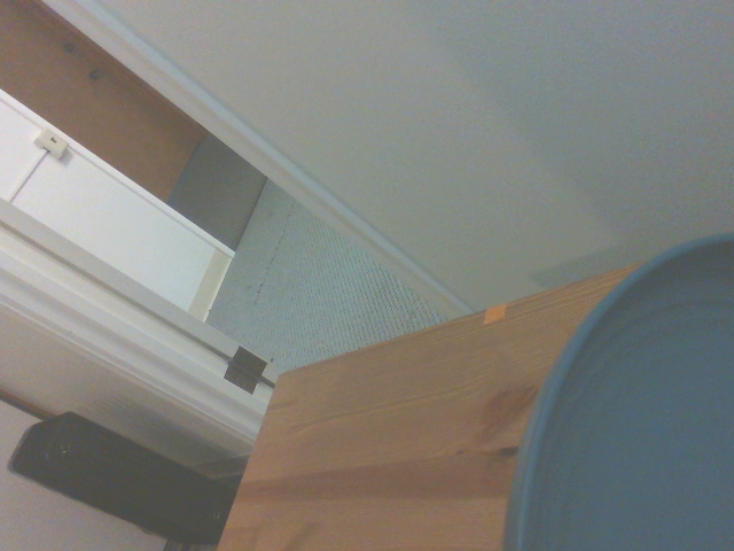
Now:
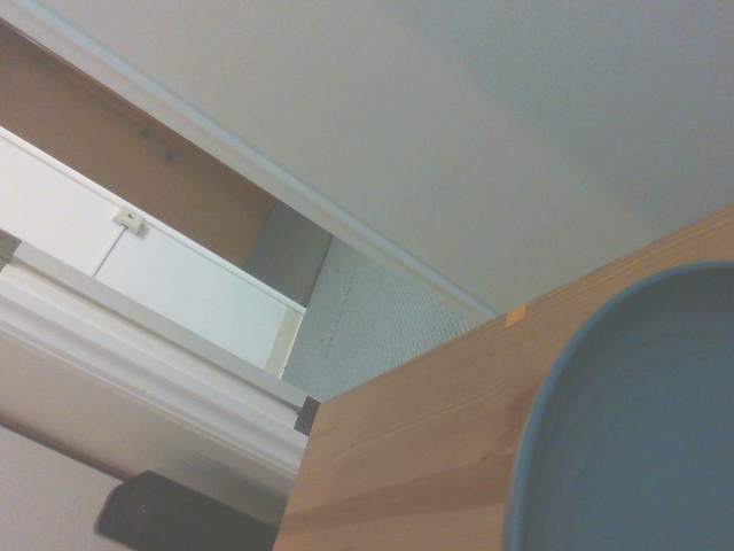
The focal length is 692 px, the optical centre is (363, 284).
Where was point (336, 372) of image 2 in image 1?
[264, 320]
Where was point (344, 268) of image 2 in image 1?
[277, 214]
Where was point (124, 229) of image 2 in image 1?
[46, 152]
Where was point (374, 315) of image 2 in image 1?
[307, 266]
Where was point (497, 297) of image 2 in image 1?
[449, 274]
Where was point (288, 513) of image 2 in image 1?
[246, 481]
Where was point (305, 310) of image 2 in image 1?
[234, 253]
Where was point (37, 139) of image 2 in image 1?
out of view
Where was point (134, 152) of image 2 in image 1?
[57, 68]
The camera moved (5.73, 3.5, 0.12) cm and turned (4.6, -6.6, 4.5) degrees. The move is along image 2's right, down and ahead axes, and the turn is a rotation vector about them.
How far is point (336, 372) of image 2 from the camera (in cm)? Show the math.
In image 1: (264, 320)
Lens distortion: small
Without the rotation = (264, 320) rotated by (-4.6, 6.6, -4.5) degrees = (349, 380)
Parallax in x = 349 - 336 = 13 px
Pixels from centre = 349 - 363 = -14 px
Depth = (focal length * move right - pixels from centre * move ahead) / parallax = (692 * 5.73 - (-14) * 0.12) / 13 = (3965.16 - (-1.68)) / 13 = 3966.84 / 13 = 305.1 cm
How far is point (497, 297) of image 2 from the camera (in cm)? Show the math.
In image 1: (449, 274)
Lens distortion: small
Without the rotation = (449, 274) rotated by (-4.6, 6.6, -4.5) degrees = (533, 320)
Parallax in x = 533 - 497 = 36 px
Pixels from centre = 533 - 363 = 170 px
Depth = (focal length * move right - pixels from centre * move ahead) / parallax = (692 * 5.73 - 170 * 0.12) / 36 = (3965.16 - 20.4) / 36 = 3944.76 / 36 = 109.6 cm
